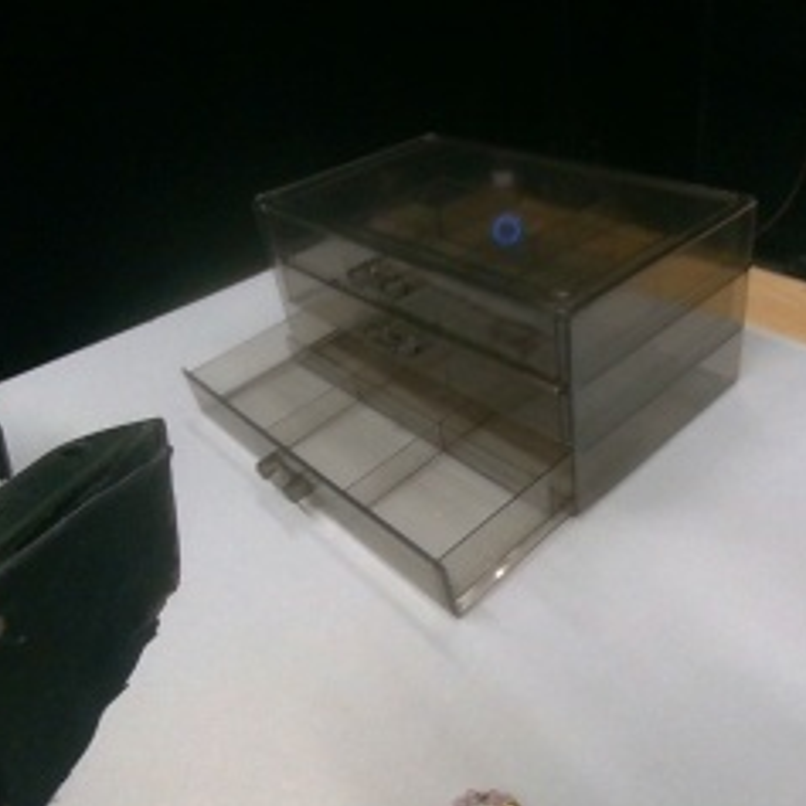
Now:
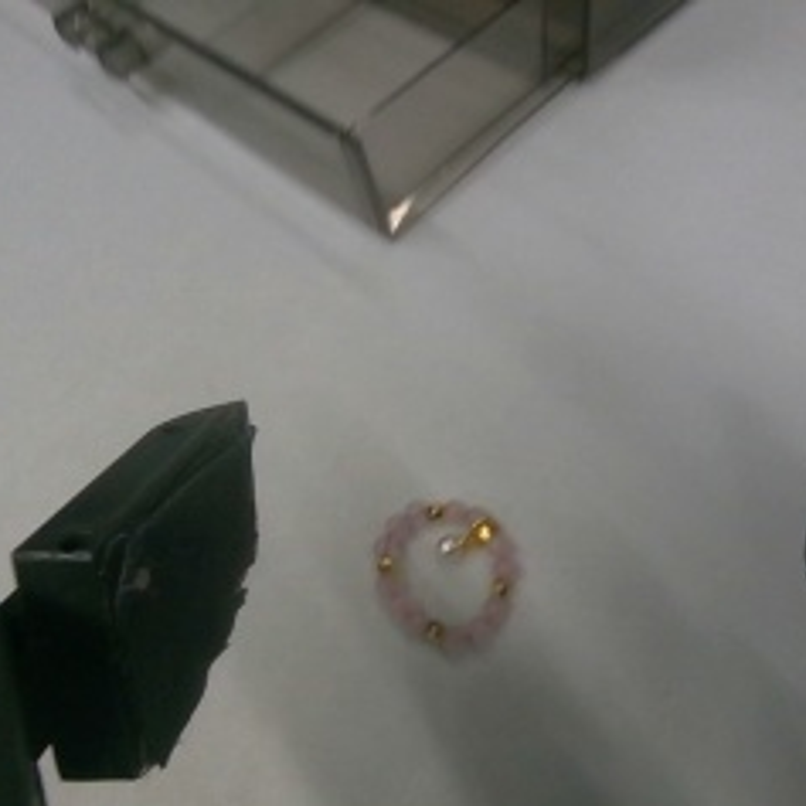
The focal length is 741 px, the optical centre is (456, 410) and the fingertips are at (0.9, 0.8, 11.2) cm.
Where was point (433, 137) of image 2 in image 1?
[485, 551]
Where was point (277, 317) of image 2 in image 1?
[386, 666]
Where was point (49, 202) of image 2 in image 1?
[244, 579]
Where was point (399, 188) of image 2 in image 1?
[463, 583]
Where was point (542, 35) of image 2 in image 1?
[550, 485]
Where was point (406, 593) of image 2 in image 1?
out of view
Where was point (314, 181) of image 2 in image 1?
[410, 575]
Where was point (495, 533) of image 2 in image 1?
out of view
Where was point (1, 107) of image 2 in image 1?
[214, 511]
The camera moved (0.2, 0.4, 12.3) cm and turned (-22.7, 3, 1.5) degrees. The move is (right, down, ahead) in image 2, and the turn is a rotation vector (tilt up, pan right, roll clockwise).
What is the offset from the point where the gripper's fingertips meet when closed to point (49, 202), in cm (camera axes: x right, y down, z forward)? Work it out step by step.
In image 1: (244, 579)
Lens distortion: small
Corrected for the turn = (244, 579) rotated by (22.7, -3, -1.5) degrees = (204, 288)
Disparity in x = 204 − 49 = 155 px
Pixels from centre = 204 − 456 = -252 px
Depth = (focal length × move right − pixels from centre × move ahead) ÷ disparity = (741 × 0.2 − (-252) × 12.3) ÷ 155 = (148.2 − (-3099.6)) ÷ 155 = 3247.8 ÷ 155 = 21.0 cm
Right of the camera = (x − centre x) × depth ÷ focal length = (49 − 456) × 21.0 ÷ 741 = -11.5 cm
Down from the camera = (y − centre y) × depth ÷ focal length = (202 − 410) × 21.0 ÷ 741 = -5.9 cm
From the fingertips = (right, down, depth) − fingertips = (-11.5, -5.9, 21.0) − (0.9, 0.8, 11.2) = (-12.4, -6.7, 9.8) cm
If I closed now, would that point be between the fingertips? no
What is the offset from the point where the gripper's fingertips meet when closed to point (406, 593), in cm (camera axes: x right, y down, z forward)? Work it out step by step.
In image 1: out of view, so can't triangulate
Depth by eye ≈ 13.4 cm
Right of the camera = (x − centre x) × depth ÷ focal length = (406 − 456) × 13.4 ÷ 741 = -0.9 cm
Down from the camera = (y − centre y) × depth ÷ focal length = (593 − 410) × 13.4 ÷ 741 = 3.3 cm
From the fingertips = (right, down, depth) − fingertips = (-0.9, 3.3, 13.4) − (0.9, 0.8, 11.2) = (-1.8, 2.5, 2.2) cm
If I closed now, would that point be between the fingertips? no
